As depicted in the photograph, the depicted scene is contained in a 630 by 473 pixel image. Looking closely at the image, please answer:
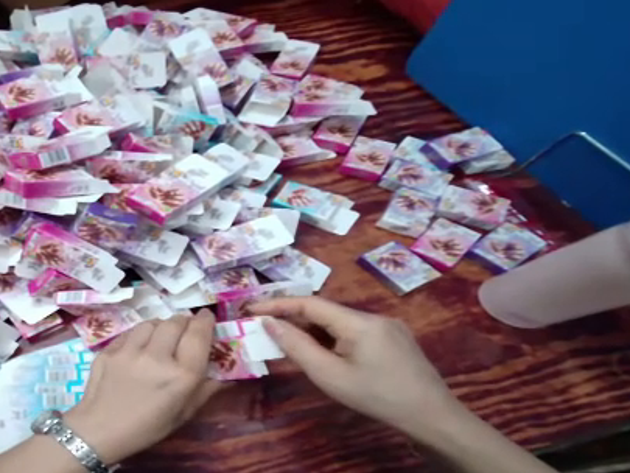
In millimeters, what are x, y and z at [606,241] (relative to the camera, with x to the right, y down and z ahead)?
(179, 11, 449)

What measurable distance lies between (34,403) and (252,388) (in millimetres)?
192

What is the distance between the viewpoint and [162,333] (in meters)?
0.32

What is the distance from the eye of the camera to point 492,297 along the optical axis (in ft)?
1.80

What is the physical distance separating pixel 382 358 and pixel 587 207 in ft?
1.27

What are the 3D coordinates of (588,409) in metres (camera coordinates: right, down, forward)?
(0.211, 0.199, 0.524)

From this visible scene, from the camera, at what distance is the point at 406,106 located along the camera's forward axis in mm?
699

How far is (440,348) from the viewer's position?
50.9 cm

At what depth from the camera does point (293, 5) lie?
30.67 inches

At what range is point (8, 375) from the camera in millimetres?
343

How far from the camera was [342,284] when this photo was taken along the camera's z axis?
1.721ft

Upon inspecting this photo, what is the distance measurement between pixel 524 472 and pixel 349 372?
0.10 meters

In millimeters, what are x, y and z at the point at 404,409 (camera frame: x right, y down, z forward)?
(47, 132, 310)

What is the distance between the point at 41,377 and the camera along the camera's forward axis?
351 mm

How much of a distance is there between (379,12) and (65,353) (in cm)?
73.6

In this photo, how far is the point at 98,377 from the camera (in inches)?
11.46
